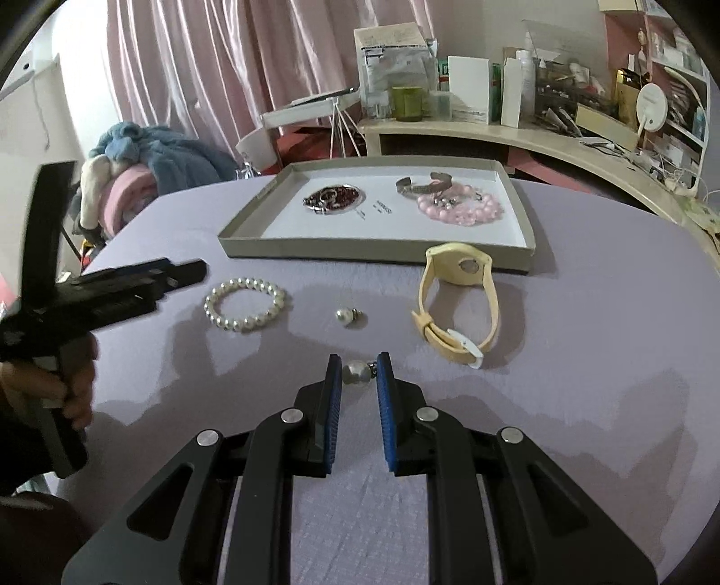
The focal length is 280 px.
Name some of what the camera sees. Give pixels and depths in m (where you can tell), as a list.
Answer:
- tray (374, 250): 0.221 m
- purple table (608, 359)
- pearl earring (355, 372): 0.122 m

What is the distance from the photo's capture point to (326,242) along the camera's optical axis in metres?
0.226

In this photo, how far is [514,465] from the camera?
52mm

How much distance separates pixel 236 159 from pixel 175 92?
1.708 feet

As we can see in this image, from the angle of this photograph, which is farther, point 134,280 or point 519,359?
point 519,359

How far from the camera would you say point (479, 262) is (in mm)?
173

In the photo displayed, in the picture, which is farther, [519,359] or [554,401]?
[519,359]

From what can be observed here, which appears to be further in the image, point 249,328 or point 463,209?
point 463,209

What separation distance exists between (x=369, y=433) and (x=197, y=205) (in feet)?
1.530

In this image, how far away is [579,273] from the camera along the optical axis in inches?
7.45

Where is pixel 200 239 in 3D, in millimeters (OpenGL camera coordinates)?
(-212, 71, -323)

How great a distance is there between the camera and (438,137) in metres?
0.663

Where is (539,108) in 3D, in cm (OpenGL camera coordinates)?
(56.8, 58.2, -59.1)

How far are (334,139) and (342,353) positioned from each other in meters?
0.601

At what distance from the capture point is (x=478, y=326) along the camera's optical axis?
0.576 feet

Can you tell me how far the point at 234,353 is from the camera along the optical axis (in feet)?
0.623

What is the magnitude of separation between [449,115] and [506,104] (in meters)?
0.164

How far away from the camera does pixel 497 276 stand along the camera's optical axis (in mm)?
203
